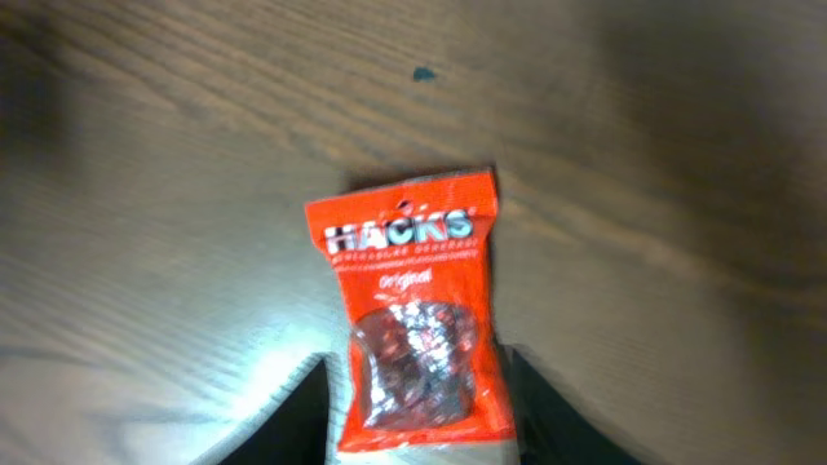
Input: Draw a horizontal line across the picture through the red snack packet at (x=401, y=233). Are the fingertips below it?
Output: yes
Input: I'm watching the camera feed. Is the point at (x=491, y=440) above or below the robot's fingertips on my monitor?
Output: below
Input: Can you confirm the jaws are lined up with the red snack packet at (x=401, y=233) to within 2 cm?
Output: no
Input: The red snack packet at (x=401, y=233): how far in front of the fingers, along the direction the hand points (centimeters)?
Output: 14.8
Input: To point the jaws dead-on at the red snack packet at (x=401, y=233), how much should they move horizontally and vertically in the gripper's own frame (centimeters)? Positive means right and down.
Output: [-0.6, 3.1]
